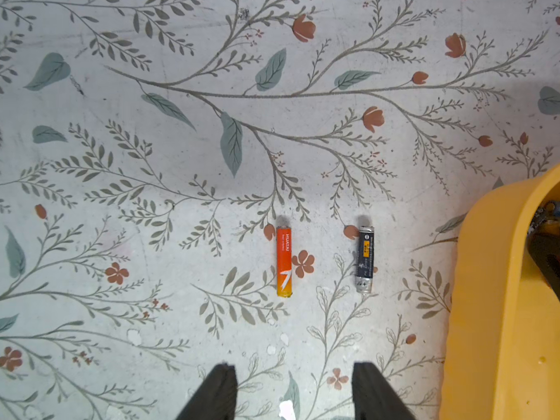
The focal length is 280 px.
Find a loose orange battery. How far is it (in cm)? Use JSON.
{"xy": [285, 261], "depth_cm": 18.4}
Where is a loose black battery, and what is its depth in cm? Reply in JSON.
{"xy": [365, 259], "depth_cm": 18.6}
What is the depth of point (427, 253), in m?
0.194
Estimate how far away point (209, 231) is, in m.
0.191
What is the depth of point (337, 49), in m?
0.191
